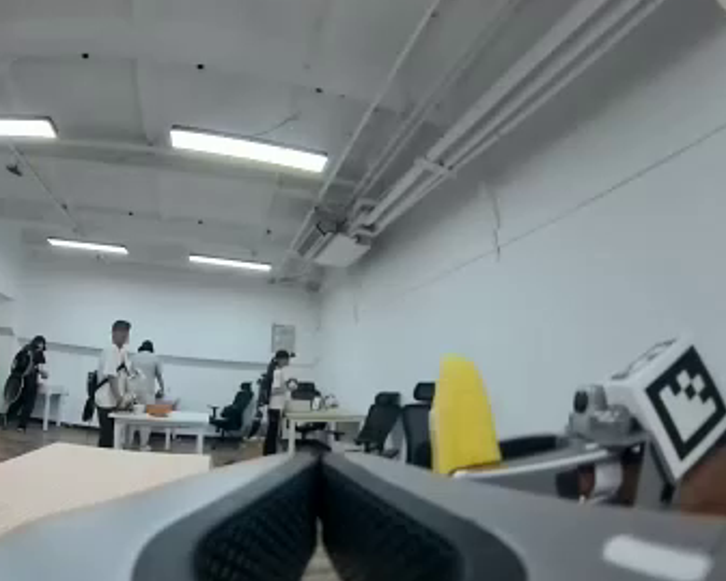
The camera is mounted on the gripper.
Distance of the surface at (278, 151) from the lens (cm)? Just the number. 223.4
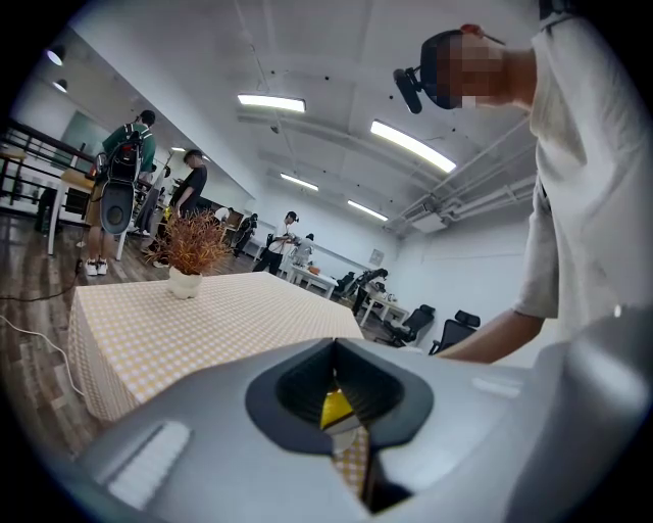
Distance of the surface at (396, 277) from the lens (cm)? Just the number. 471.0
